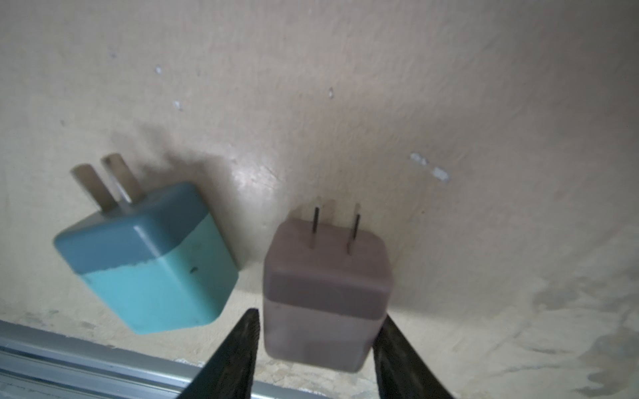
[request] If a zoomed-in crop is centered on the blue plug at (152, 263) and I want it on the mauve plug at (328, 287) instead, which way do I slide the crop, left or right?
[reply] right
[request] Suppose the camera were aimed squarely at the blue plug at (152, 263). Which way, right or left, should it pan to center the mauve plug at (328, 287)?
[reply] right
